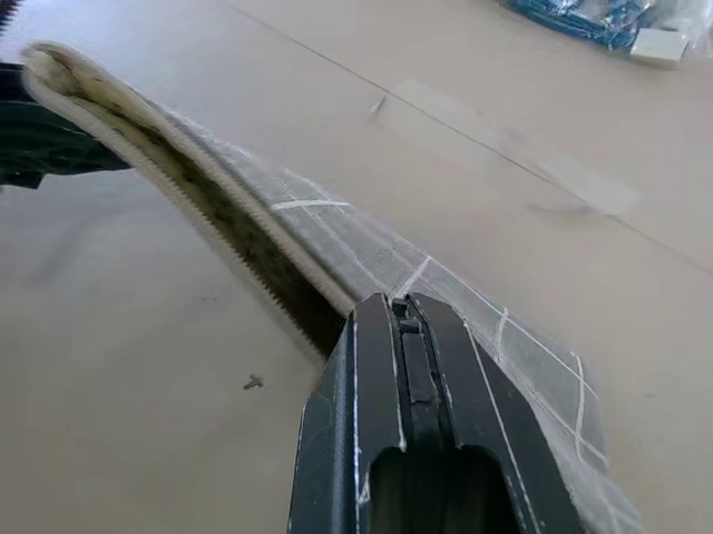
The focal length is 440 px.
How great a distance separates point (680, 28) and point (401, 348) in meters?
0.437

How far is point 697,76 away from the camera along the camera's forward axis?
1.161ft

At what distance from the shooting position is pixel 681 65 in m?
0.353

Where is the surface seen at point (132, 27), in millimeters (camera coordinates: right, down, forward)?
(-181, -199, 359)

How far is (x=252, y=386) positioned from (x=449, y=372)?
0.447 ft

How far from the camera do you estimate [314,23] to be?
0.376m

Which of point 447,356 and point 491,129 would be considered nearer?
point 447,356

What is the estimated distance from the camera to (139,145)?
11.1 cm

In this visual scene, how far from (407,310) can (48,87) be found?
10.1 centimetres

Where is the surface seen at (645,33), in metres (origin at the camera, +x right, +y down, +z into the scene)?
(0.245, -0.194, 0.359)

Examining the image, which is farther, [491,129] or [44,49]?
[491,129]

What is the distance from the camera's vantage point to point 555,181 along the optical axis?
0.921ft

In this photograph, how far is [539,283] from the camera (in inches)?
9.17

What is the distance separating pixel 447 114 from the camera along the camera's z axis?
316mm

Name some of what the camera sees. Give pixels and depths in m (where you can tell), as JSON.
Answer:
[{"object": "tiny screw", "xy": [253, 382], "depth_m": 0.186}, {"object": "pouch", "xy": [368, 256]}]

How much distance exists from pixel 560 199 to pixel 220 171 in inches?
9.13

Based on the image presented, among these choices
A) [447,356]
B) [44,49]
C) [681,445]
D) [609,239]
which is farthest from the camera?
[609,239]

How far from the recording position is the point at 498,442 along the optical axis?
5.8cm
